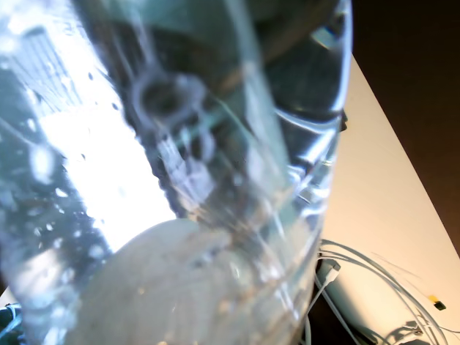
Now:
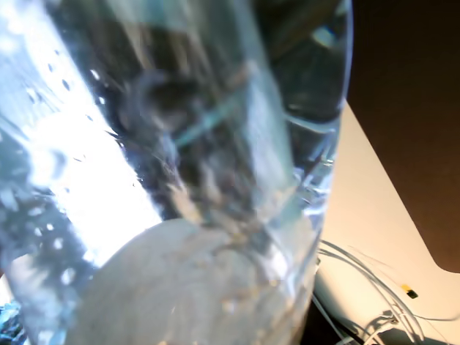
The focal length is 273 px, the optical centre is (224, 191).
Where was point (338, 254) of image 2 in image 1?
[359, 260]
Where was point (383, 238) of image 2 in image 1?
[411, 246]
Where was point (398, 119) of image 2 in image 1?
[435, 123]
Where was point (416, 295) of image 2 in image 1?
[444, 307]
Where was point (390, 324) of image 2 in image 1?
[413, 335]
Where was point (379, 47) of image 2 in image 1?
[417, 47]
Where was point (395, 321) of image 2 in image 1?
[420, 333]
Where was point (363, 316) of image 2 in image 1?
[384, 326]
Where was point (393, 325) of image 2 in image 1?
[417, 336]
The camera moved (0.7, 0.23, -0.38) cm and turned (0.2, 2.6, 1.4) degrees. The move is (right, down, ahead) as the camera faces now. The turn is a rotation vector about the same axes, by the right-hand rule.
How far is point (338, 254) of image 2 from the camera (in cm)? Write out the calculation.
Same point in image 1: (359, 260)
Lens distortion: small
Corrected for the turn = (359, 260) rotated by (-0.2, -2.6, -1.4) degrees = (346, 256)
Parallax in x = 346 − 338 = 8 px, too small to triangulate
Estimated depth ≈ 30.6 cm
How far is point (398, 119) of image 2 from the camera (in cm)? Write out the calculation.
Same point in image 1: (435, 123)
Lens distortion: too large to triangulate
Estimated depth ≈ 17.9 cm
